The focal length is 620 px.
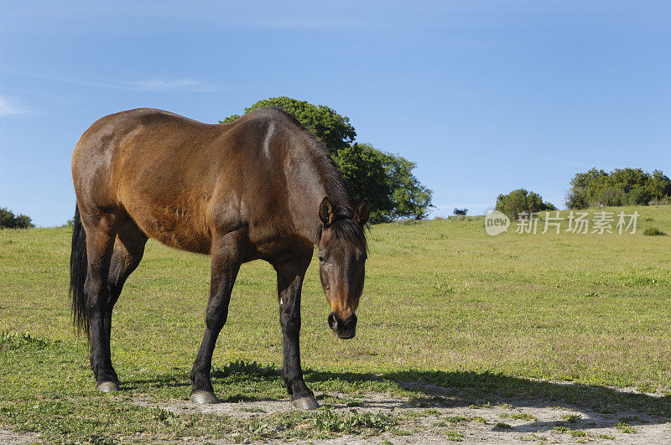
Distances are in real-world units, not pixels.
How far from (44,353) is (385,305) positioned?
9.56 m

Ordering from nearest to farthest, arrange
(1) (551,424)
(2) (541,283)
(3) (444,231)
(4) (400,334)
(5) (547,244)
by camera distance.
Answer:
1. (1) (551,424)
2. (4) (400,334)
3. (2) (541,283)
4. (5) (547,244)
5. (3) (444,231)

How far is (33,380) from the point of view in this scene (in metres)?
8.02

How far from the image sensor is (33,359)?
30.7 ft

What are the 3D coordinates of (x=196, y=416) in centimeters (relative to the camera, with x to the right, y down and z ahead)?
(-140, 196, 627)

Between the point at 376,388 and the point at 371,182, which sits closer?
the point at 376,388

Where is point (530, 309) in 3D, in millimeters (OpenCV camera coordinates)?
(5348, 2392, 17000)

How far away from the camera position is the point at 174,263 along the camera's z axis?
26.3 metres

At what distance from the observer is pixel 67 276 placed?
22297 millimetres

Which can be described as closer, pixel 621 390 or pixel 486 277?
pixel 621 390

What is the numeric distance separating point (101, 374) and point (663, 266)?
25.5 meters

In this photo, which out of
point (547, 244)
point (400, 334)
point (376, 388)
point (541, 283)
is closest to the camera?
point (376, 388)

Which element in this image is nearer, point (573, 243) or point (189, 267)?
point (189, 267)

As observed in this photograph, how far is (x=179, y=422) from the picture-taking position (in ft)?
19.7

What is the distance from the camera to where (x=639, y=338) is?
13.0m

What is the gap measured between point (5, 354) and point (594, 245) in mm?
32194

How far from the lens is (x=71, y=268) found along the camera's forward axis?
8.92 m

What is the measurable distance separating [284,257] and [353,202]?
1168mm

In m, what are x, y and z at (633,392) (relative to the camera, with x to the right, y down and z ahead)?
(3.96, 2.26, 8.23)

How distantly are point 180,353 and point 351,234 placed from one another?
626cm

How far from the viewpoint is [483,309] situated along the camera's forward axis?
16984mm

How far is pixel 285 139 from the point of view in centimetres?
696

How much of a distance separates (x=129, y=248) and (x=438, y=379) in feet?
15.0
